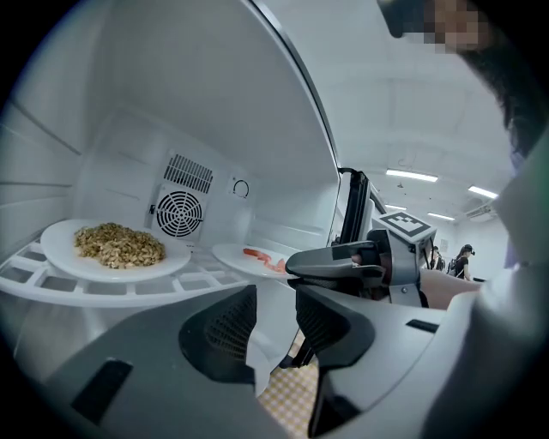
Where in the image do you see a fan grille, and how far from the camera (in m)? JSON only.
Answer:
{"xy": [178, 213], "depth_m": 0.191}

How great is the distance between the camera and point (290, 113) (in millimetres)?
117

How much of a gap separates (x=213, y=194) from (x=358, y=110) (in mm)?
2783

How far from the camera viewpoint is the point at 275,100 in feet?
0.34

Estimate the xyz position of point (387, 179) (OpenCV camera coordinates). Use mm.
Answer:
(3188, -1170, 2946)

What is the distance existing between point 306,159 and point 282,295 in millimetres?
271

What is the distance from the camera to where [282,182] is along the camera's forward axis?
301 mm

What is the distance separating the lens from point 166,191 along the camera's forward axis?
0.17 meters

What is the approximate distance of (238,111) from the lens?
12.3 centimetres

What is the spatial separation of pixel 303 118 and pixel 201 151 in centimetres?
18.9

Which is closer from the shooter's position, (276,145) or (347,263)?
(347,263)

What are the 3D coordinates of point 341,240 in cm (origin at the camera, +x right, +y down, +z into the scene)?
(12.4, 3.8, 22.7)

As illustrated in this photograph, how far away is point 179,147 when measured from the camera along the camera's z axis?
173 millimetres

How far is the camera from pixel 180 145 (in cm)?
17.3

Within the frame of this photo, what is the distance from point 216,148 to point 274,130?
130 millimetres

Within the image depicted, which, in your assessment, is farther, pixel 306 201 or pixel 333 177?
pixel 306 201

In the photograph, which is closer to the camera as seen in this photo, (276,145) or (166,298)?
(166,298)

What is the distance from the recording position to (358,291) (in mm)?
116
